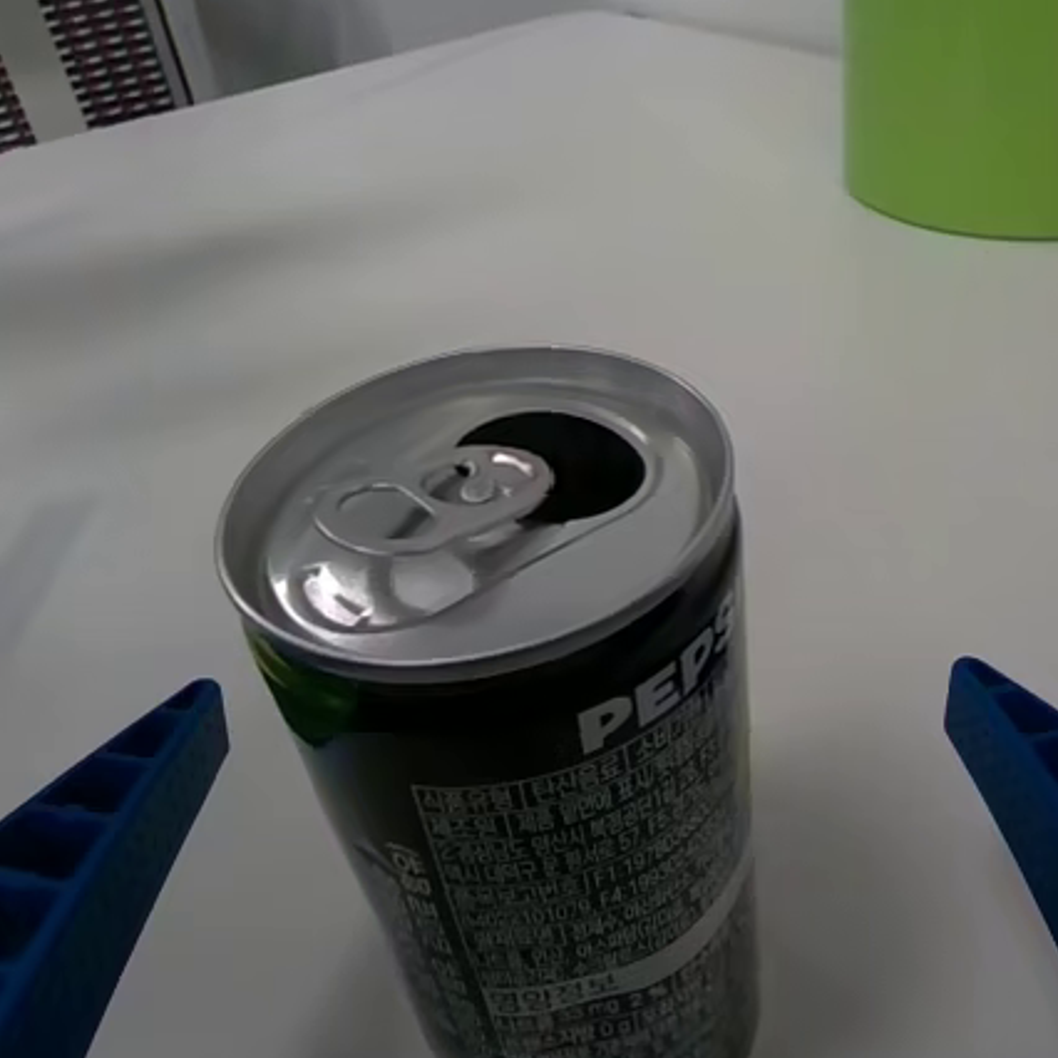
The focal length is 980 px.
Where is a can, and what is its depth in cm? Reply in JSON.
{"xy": [507, 748], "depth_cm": 8.4}
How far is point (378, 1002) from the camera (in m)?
0.157
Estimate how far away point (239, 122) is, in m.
0.660
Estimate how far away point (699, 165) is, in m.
0.474
